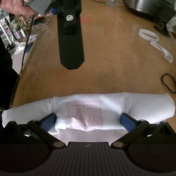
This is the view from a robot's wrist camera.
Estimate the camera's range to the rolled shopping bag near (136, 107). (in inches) 4.3 in
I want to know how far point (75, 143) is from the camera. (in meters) 0.058 m
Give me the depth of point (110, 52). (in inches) 7.7 in
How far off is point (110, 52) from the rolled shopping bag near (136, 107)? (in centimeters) 12.9 cm
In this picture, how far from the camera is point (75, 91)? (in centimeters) 15.8 cm
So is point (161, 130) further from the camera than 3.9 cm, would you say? yes
